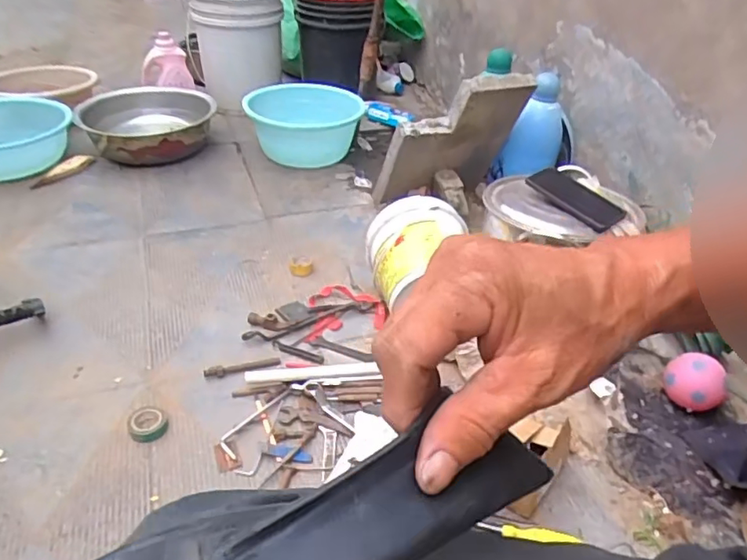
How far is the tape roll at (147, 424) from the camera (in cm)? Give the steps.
Edge pixels: (127, 424), (168, 424)
Actual span ≈ 6.3 cm
Span in pixels = 168 − 127 = 41 px
Focal length ≈ 570 px
Depth = focal length × actual span ÷ span in pixels = 570 × 6.3 ÷ 41 = 87.6 cm
